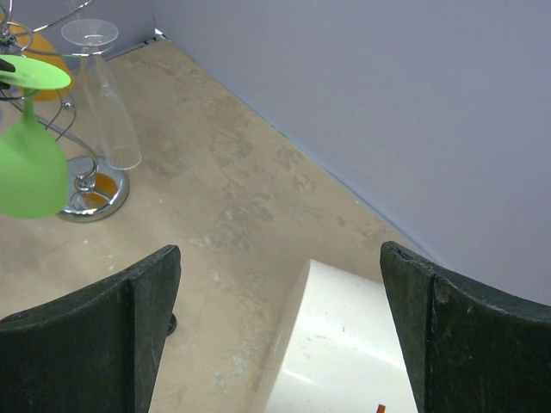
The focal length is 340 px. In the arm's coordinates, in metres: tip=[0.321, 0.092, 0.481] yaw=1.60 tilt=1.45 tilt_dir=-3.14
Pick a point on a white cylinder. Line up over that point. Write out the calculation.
White cylinder: pixel (336, 360)
Spot straight below the gripper: (228, 371)
Offset right in the image ≈ 0.099 m
Offset up in the image ≈ -0.016 m, after correcting for the viewing angle (in raw pixels, the point is above the landing spot)
Image right, in the arm's axes = (cos(yaw), sin(yaw)) = (cos(1.60), sin(1.60)) = (-0.029, 1.000)
Image up, in the arm's axes = (-sin(yaw), cos(yaw)) = (-1.000, -0.029)
Move = offset right × image right + offset up × image up = 0.099 × (-0.029, 1.000) + (-0.016) × (-1.000, -0.029) = (0.013, 0.099) m
New position = tip + move = (0.321, 0.092) + (0.013, 0.099) = (0.334, 0.191) m
Distance to move = √(0.013² + 0.099²) = 0.100 m
Lined up before moving (within 0.02 m)? 0.100 ≥ 0.02, so no
